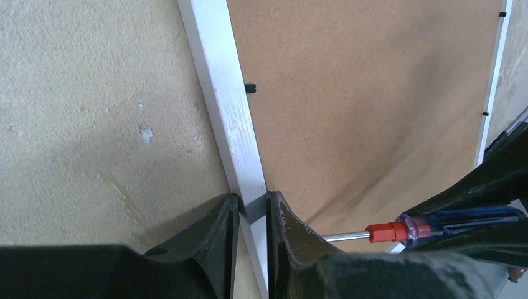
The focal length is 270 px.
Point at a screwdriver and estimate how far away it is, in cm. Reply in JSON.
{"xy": [428, 227], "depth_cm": 16.9}
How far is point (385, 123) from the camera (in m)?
0.204
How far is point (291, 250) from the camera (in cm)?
7.3
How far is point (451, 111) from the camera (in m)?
0.265
